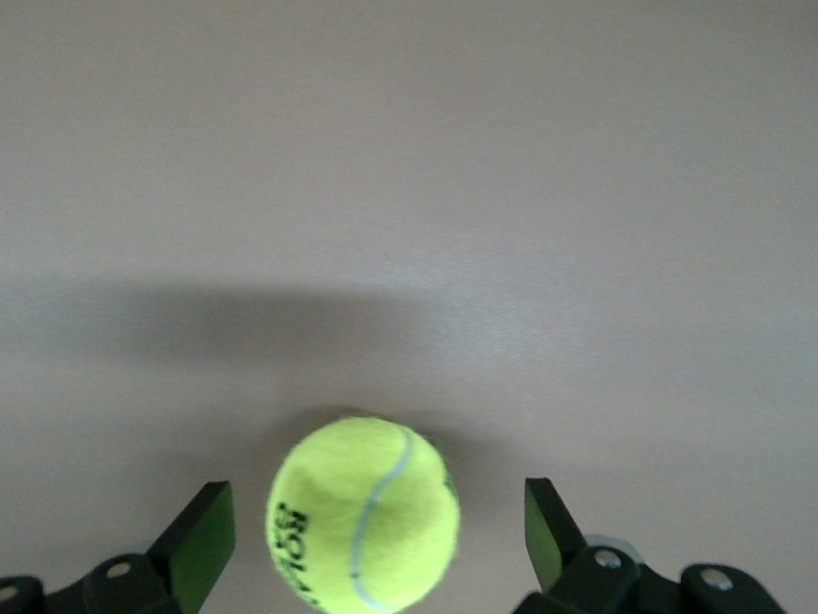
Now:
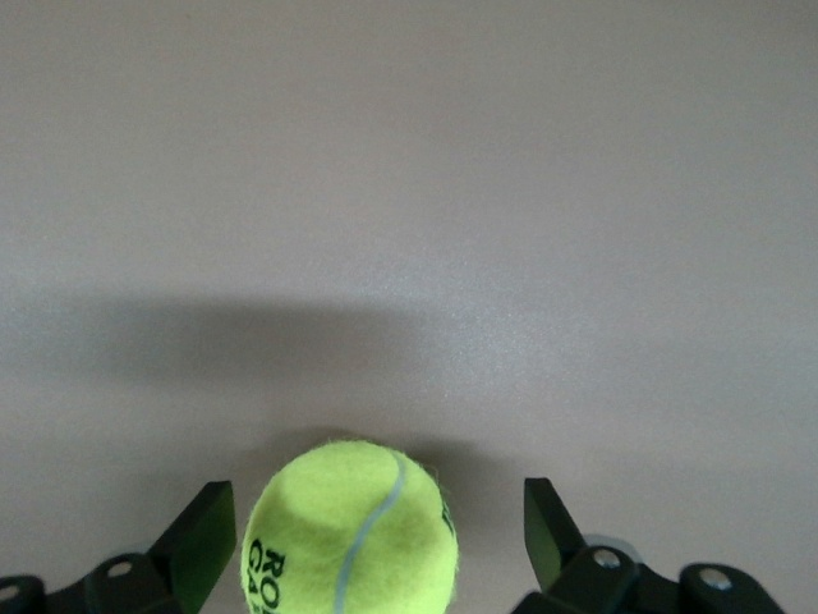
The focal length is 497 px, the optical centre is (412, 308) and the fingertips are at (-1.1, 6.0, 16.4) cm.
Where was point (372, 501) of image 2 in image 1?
[382, 468]
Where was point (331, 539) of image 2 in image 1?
[347, 500]
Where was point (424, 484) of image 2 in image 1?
[429, 454]
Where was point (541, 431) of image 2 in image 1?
[535, 409]
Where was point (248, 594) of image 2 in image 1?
[274, 549]
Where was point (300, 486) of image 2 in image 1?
[318, 455]
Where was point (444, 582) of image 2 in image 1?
[447, 538]
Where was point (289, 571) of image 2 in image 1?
[311, 527]
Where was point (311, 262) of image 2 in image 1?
[321, 254]
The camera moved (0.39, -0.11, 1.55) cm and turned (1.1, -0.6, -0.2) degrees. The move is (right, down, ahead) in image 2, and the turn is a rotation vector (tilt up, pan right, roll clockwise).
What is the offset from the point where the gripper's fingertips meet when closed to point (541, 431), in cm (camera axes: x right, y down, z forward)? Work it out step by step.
Same point in image 1: (535, 409)
Lens distortion: small
With the camera's turn undone = (535, 409) rotated by (-1.1, 0.6, 0.2) degrees = (541, 420)
Parallax in y = 420 - 431 = -11 px
Pixels from centre = 420 - 308 = 112 px
Depth = (focal length * move down - pixels from centre * move ahead) / parallax = (497 * (-0.11) - 112 * 1.55) / (-11) = (-54.67 - 173.6) / (-11) = -228.27 / (-11) = 20.8 cm
Right of the camera = (x - centre x) * depth / focal length = (541 - 412) * 20.8 / 497 = 5.4 cm
Down from the camera = (y - centre y) * depth / focal length = (431 - 308) * 20.8 / 497 = 5.1 cm
Offset = (right, down, depth) - fingertips = (5.4, 5.1, 20.8) - (-1.1, 6.0, 16.4) = (6.5, -0.9, 4.4) cm
Would closing now pinch that exact spot? no
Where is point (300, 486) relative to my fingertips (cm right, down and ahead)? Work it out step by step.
Same point in image 1: (318, 455)
Lens distortion: small
With the camera's turn undone = (318, 455) rotated by (-1.1, 0.6, 0.2) degrees = (322, 465)
Parallax in x = 322 - 300 = 22 px
Pixels from centre = 322 - 412 = -90 px
Depth = (focal length * move right - pixels from centre * move ahead) / parallax = (497 * 0.39 - (-90) * 1.55) / 22 = (193.83 - (-139.5)) / 22 = 333.33 / 22 = 15.2 cm
Right of the camera = (x - centre x) * depth / focal length = (300 - 412) * 15.2 / 497 = -3.4 cm
Down from the camera = (y - centre y) * depth / focal length = (486 - 308) * 15.2 / 497 = 5.4 cm
Offset = (right, down, depth) - fingertips = (-3.4, 5.4, 15.2) - (-1.1, 6.0, 16.4) = (-2.3, -0.6, -1.2) cm
Would closing now pinch that exact spot? maybe
